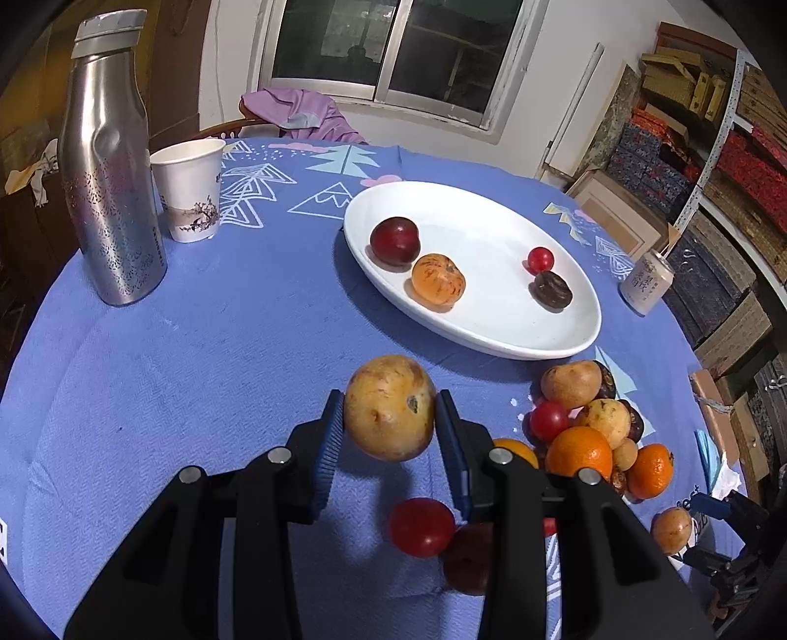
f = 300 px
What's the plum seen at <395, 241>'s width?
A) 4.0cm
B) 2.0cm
A
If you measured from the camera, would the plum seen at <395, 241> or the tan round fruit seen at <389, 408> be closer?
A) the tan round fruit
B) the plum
A
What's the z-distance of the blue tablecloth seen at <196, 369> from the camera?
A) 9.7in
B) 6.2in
B
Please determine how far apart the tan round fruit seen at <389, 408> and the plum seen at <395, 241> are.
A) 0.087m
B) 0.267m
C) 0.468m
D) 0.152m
D
